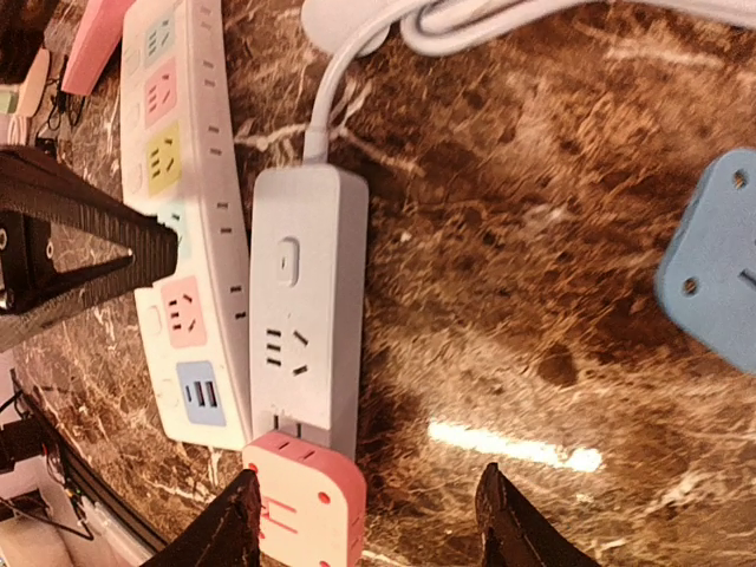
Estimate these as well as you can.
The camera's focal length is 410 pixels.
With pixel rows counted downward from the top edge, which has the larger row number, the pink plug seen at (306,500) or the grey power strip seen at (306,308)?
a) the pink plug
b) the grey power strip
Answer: a
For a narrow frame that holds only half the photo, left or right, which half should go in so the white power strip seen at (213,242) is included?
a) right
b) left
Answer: b
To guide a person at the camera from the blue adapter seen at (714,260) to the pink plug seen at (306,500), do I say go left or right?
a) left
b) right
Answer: a
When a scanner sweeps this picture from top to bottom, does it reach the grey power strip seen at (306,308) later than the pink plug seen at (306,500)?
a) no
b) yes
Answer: a
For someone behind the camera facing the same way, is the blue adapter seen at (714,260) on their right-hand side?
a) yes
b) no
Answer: a
